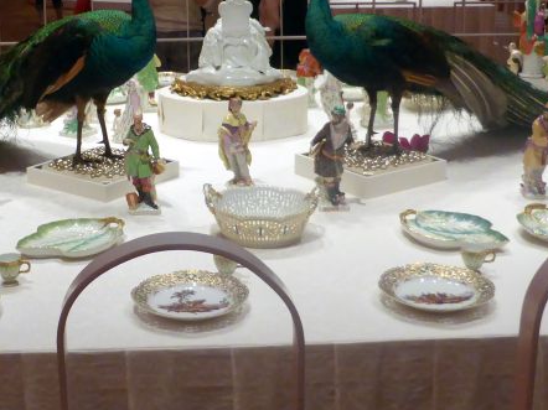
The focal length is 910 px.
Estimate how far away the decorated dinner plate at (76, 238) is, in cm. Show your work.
Edges: (17, 242), (123, 237)
Actual span ≈ 25.3 cm
Span in the image = √((123 − 17)² + (242 − 237)²) = 106 px
Depth = focal length × actual span / span in the image = 910 × 25.3 / 106 = 217.2 cm
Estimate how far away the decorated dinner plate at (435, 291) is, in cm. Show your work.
Edges: (379, 287), (493, 287)
Actual span ≈ 23.3 cm
Span in the image = 493 − 379 = 114 px
Depth = focal length × actual span / span in the image = 910 × 23.3 / 114 = 186.0 cm
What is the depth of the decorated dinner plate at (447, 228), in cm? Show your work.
Edges: (402, 232), (502, 233)
Actual span ≈ 24.0 cm
Span in the image = √((502 − 402)² + (233 − 232)²) = 100 px
Depth = focal length × actual span / span in the image = 910 × 24.0 / 100 = 218.4 cm
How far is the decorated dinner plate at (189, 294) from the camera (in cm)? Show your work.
Edges: (132, 296), (247, 296)
Actual span ≈ 23.3 cm
Span in the image = 247 − 132 = 115 px
Depth = focal length × actual span / span in the image = 910 × 23.3 / 115 = 184.4 cm
